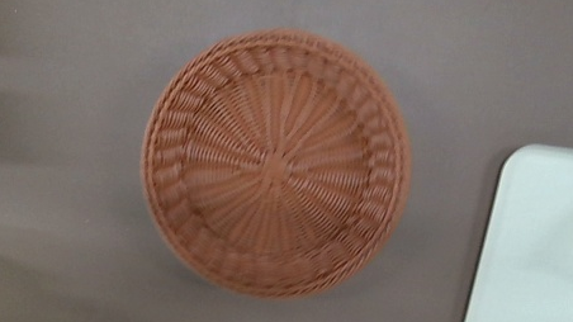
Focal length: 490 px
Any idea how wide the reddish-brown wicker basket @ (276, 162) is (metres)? Somewhere near 0.294 metres.
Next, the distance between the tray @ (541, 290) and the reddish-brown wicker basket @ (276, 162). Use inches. Roughly 14.5 inches.
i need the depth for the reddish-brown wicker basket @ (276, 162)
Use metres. Somewhere near 0.580 metres.
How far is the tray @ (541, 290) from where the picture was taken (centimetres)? 61.1 centimetres.
